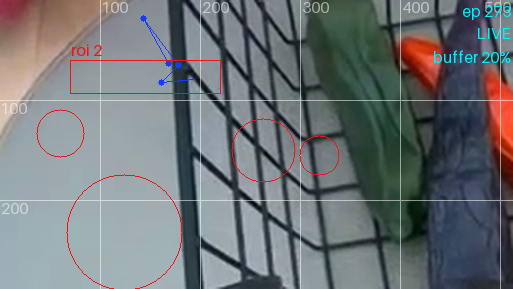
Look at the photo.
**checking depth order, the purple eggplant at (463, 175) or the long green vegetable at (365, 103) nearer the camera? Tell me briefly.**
The purple eggplant is closer to the camera.

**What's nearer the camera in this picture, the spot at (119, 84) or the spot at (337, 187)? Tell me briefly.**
The spot at (337, 187) is closer.

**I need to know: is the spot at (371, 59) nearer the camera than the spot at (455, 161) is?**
No

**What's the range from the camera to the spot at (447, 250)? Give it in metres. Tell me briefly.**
0.264 m from the camera.

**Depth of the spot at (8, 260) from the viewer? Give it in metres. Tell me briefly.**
Its depth is about 0.346 m.

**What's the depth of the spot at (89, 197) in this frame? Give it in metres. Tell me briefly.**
I'd say 0.352 m.

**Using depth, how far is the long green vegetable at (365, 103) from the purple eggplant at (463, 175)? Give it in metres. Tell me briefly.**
Around 0.063 m, point to point.

